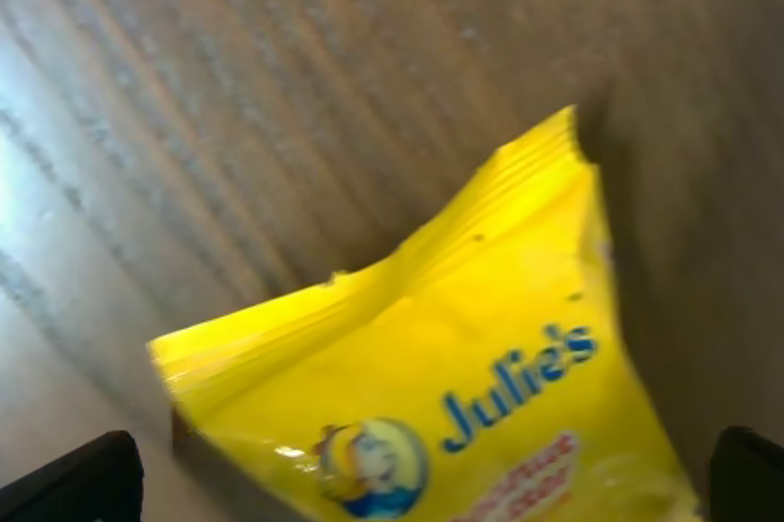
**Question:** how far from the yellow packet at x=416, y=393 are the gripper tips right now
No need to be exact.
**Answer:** 27 mm

